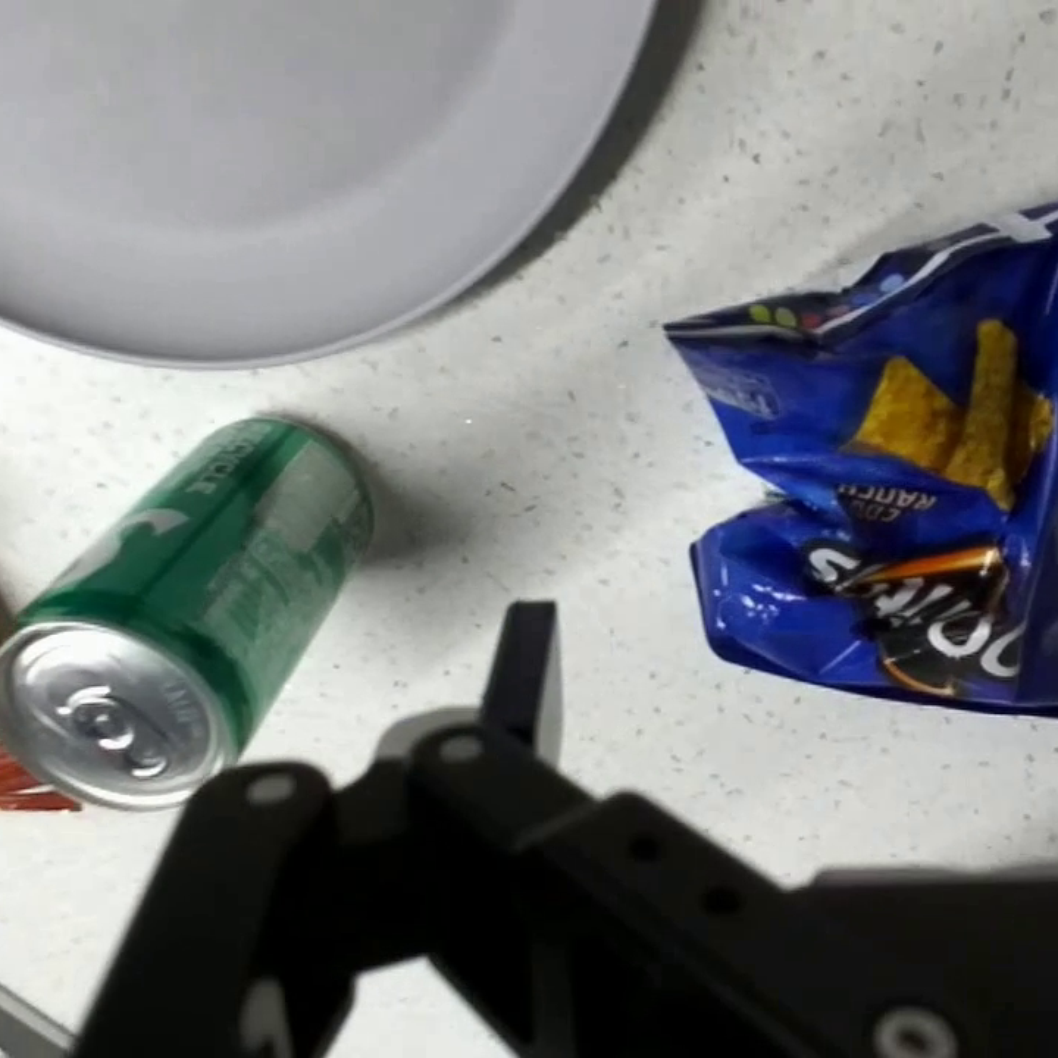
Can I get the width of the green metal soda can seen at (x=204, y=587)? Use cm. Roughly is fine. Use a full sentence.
To grasp the green metal soda can seen at (x=204, y=587), the gripper must open about 5 cm.
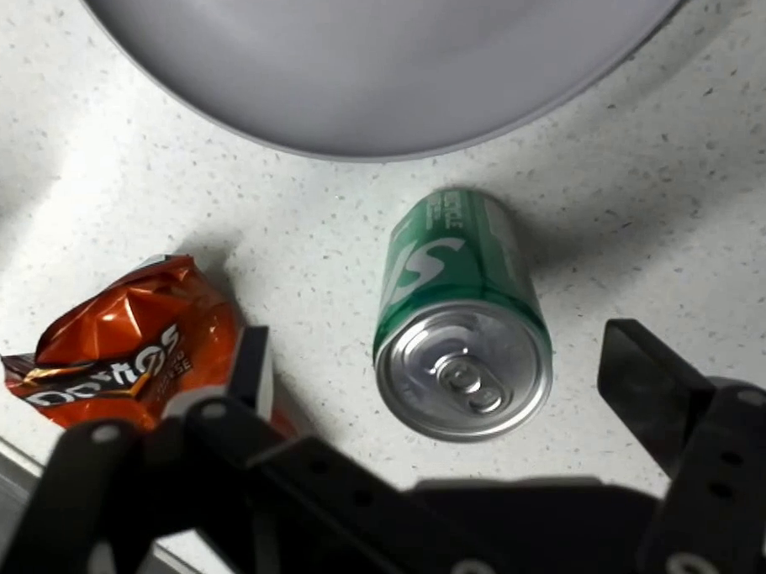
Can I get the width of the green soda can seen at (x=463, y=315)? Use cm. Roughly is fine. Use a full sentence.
To grasp the green soda can seen at (x=463, y=315), the gripper must open about 5 cm.
